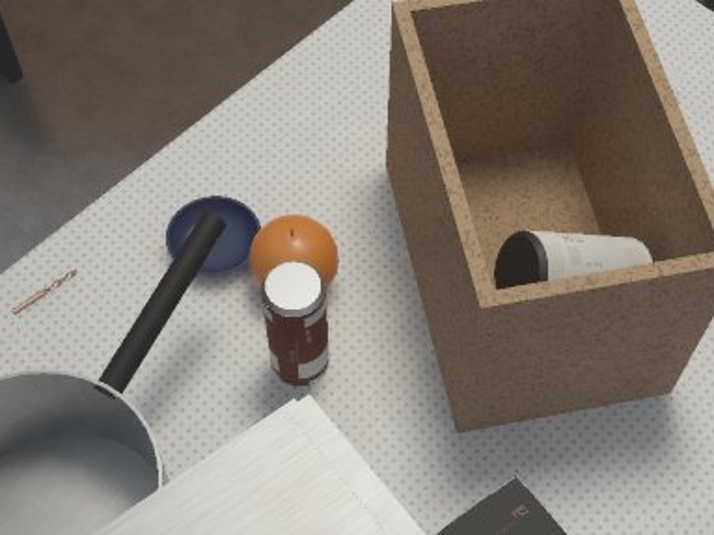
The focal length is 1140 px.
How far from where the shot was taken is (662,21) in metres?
1.267

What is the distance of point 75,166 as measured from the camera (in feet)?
7.452

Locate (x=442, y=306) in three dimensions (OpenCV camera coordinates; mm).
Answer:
(73, 33, 971)

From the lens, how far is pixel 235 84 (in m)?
2.383

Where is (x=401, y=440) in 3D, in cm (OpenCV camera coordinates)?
(3.9, 15.3, 100.1)

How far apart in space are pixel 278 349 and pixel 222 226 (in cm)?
11.4

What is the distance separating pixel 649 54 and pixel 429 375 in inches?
13.08

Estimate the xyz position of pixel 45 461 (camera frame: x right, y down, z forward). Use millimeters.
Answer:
(-270, 168, 986)

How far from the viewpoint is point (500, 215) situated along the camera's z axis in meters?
1.127

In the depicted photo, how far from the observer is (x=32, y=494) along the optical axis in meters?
0.969

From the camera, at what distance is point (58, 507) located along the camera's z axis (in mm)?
963

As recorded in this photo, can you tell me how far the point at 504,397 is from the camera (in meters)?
0.960

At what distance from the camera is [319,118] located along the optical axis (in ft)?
3.918

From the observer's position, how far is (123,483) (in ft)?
3.198
